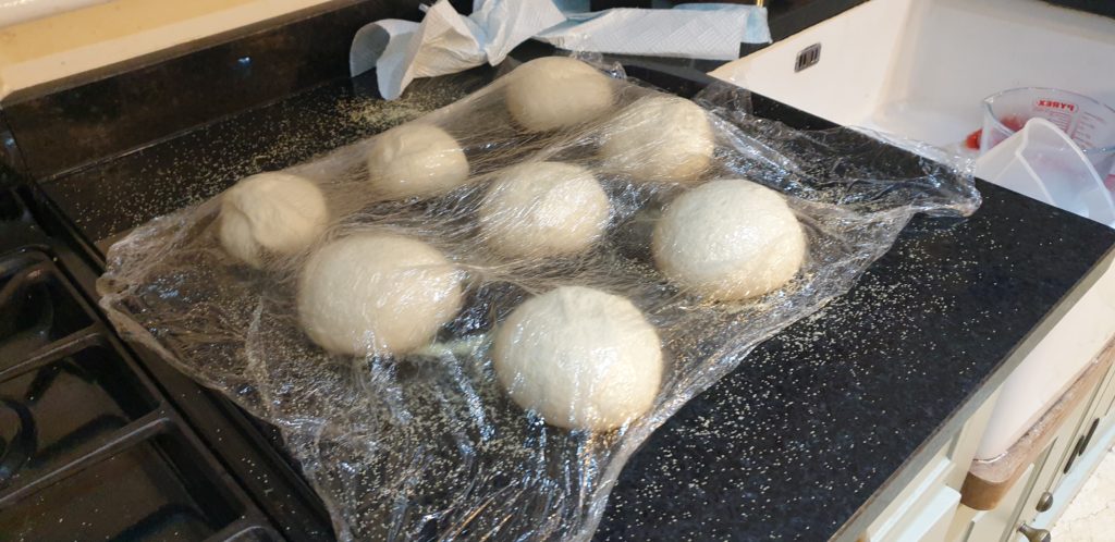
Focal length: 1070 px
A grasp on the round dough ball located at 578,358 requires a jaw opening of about 10.8 centimetres.
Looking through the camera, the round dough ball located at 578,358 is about 67.8 centimetres away.
